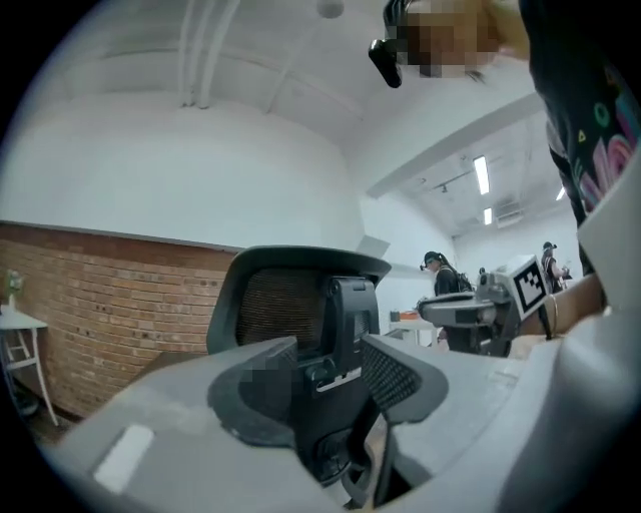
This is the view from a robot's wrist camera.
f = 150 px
What is the true 3D distance from point (461, 308) to point (228, 259)?
=> 105.6 centimeters.
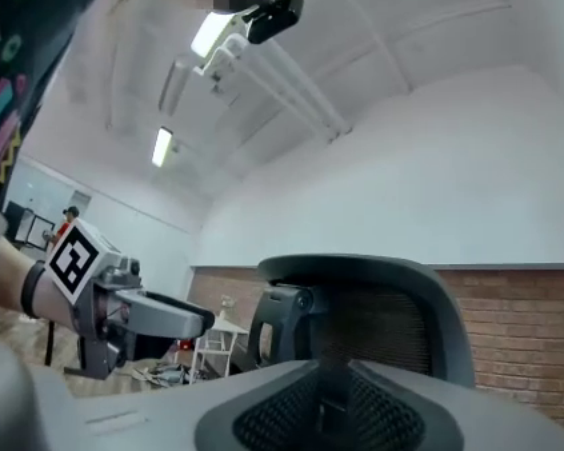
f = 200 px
What is the true 3D distance from point (396, 147) to point (203, 172)?
=> 355.5 centimeters.
